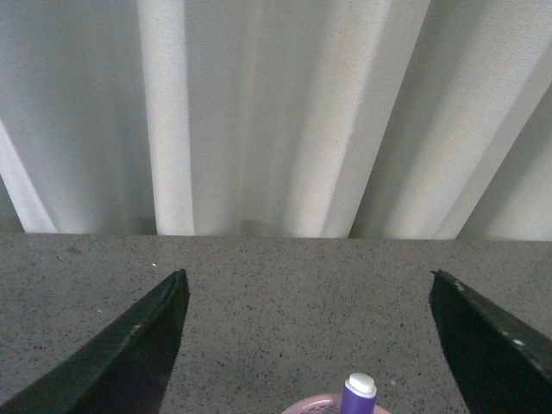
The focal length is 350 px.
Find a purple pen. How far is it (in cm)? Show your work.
Location: (359, 392)
Endpoints: (343, 392), (375, 396)
Size in pixels = √((375 − 343)² + (396 − 392)²) = 32 px
Real size ≈ 1.4 cm
Distance = focal length × real size ÷ size in pixels = 350 × 1.4 ÷ 32 = 15.3 cm
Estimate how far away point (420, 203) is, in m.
0.43
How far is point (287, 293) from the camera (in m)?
0.35
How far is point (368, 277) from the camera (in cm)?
39.1
